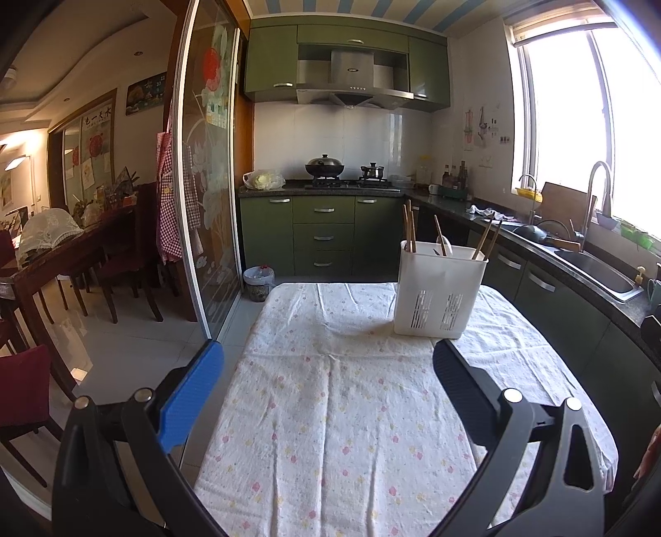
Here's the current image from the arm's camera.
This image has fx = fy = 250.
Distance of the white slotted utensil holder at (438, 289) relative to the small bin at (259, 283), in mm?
1627 millimetres

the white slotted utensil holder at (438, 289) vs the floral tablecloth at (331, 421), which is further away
the white slotted utensil holder

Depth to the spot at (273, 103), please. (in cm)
197.8 centimetres

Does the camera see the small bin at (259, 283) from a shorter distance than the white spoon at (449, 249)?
no

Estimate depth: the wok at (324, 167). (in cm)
191.2 centimetres

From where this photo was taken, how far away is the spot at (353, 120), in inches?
82.8 inches

